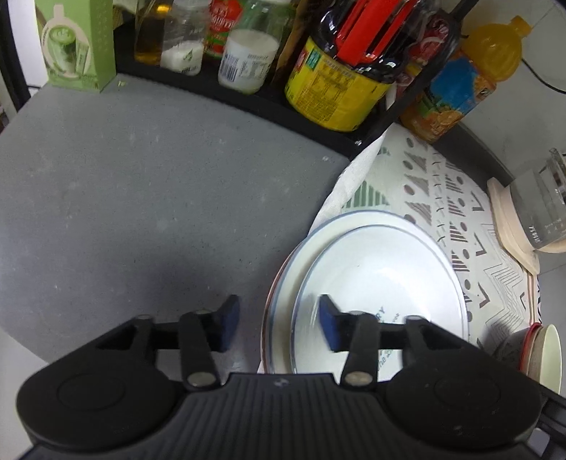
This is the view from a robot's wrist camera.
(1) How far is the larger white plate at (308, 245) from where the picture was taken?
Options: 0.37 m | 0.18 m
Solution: 0.18 m
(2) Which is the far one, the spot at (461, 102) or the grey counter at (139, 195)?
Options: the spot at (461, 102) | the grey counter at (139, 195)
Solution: the spot at (461, 102)
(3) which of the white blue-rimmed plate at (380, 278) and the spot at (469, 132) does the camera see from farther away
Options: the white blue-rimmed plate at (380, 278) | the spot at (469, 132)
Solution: the spot at (469, 132)
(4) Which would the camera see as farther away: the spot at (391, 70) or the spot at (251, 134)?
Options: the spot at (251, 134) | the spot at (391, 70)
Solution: the spot at (251, 134)
